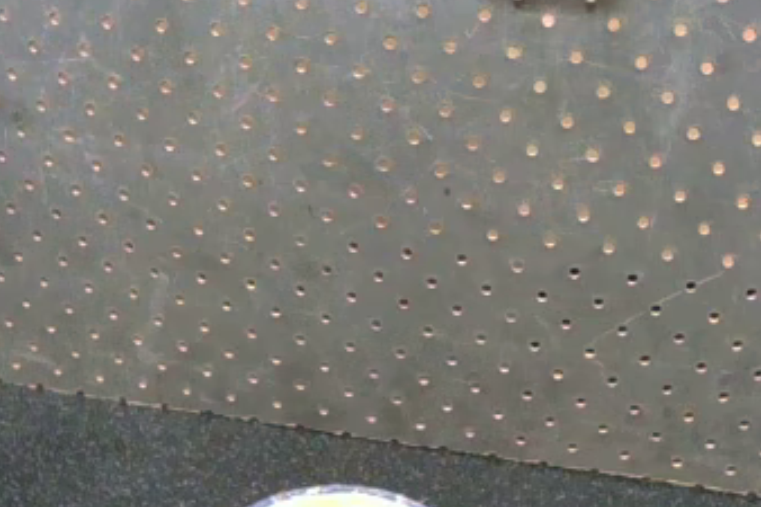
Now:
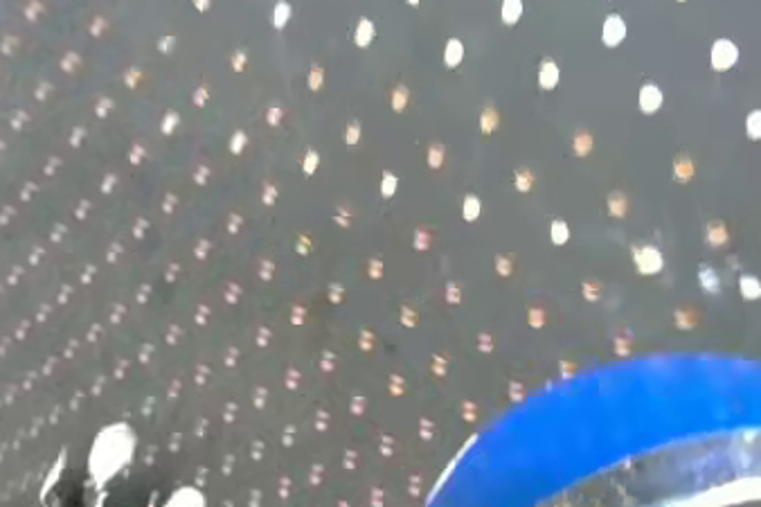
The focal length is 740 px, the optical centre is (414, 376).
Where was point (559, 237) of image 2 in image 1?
out of view
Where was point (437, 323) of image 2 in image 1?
out of view
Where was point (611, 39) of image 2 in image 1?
out of view
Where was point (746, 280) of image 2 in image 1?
out of view
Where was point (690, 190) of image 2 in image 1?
out of view
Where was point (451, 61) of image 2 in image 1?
out of view
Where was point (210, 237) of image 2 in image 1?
out of view
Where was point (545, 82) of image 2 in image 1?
out of view
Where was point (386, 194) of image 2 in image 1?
out of view
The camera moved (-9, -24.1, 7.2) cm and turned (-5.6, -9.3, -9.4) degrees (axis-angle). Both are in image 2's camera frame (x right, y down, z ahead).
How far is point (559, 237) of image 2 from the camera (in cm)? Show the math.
In image 1: out of view, so can't triangulate
Estimated depth ≈ 21.0 cm
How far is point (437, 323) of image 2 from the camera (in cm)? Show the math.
In image 1: out of view, so can't triangulate
Estimated depth ≈ 23.9 cm
